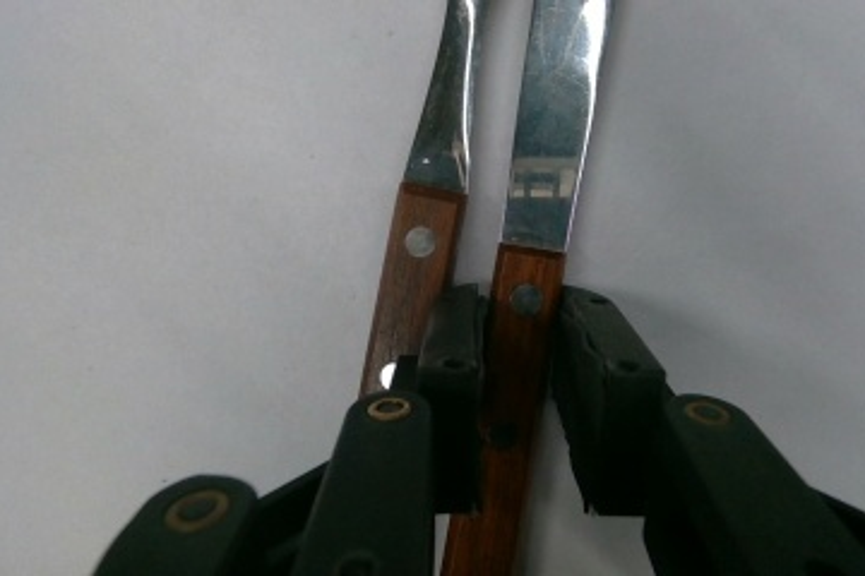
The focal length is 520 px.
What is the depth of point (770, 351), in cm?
10.5
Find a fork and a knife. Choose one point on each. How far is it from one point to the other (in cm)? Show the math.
Fork: pixel (414, 277), depth: about 10.0 cm
Knife: pixel (551, 109), depth: about 10.0 cm
Offset in the image plane: about 4.2 cm
Depth offset = 10.0 - 10.0 = 0.0 cm
Distance = sqrt(offset in the image plane^2 + depth offset^2) = sqrt(4.2^2 + 0.0^2) = 4.2 cm
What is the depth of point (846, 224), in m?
0.10
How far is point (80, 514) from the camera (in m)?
0.12
